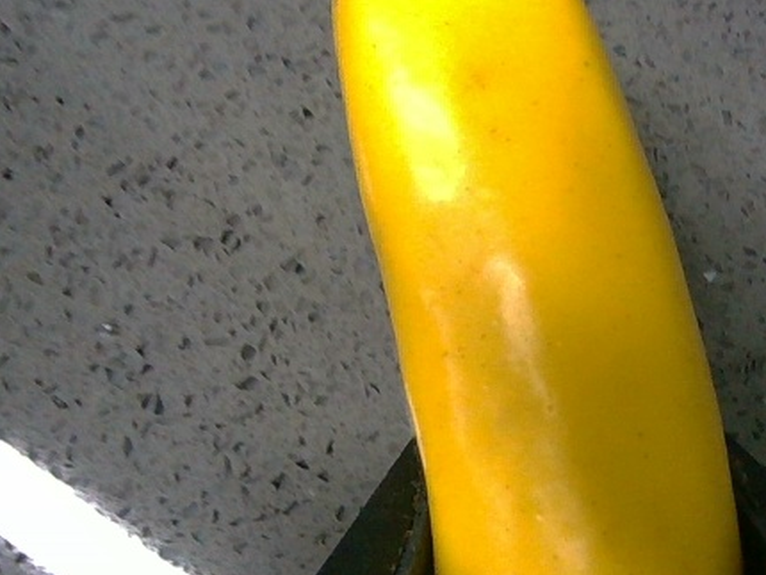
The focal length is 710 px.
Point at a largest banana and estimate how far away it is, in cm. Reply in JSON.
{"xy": [556, 369], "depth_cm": 7.2}
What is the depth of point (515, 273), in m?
0.073
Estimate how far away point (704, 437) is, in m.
0.077
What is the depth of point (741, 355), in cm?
12.9
